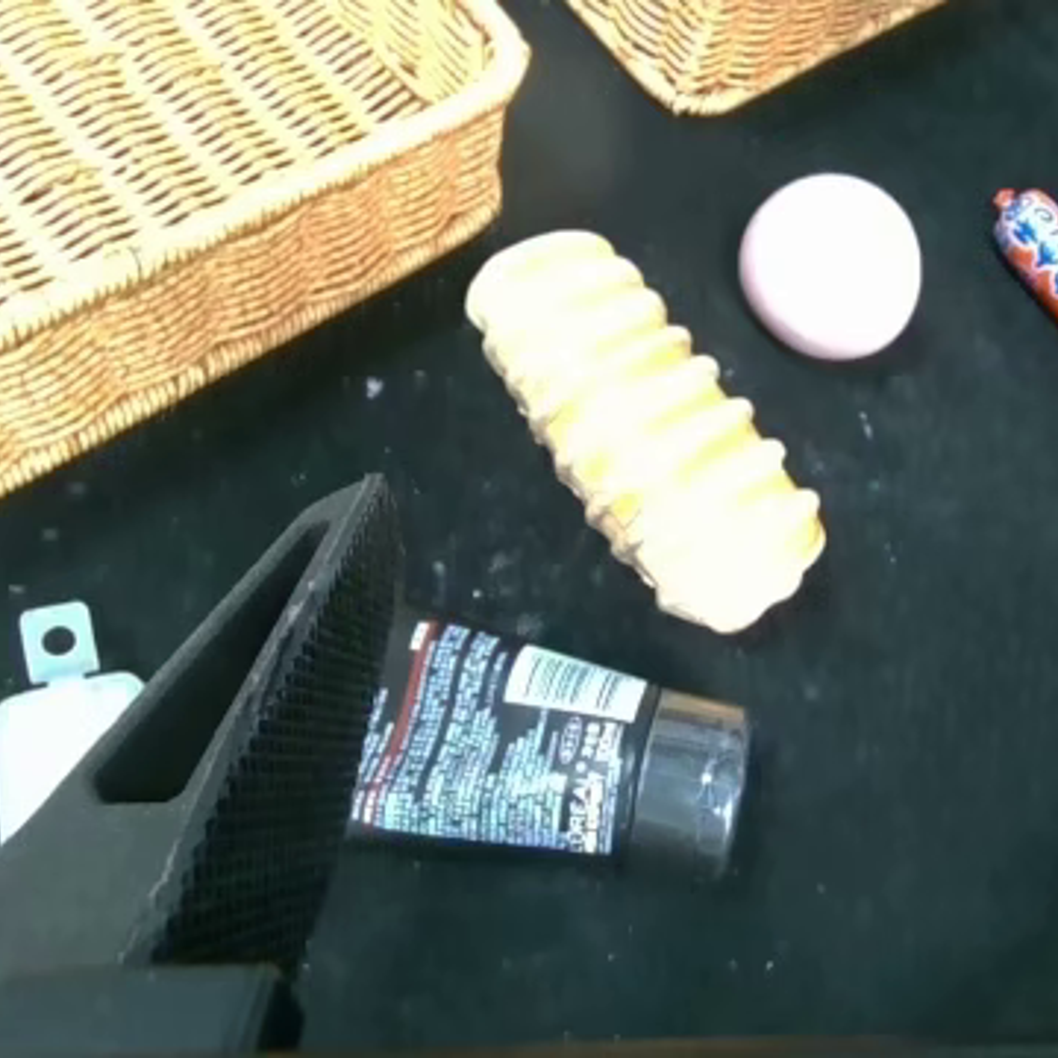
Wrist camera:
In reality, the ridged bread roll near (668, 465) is 6 centimeters wide.
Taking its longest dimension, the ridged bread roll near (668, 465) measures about 14 centimeters.
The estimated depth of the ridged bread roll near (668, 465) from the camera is 29 centimeters.
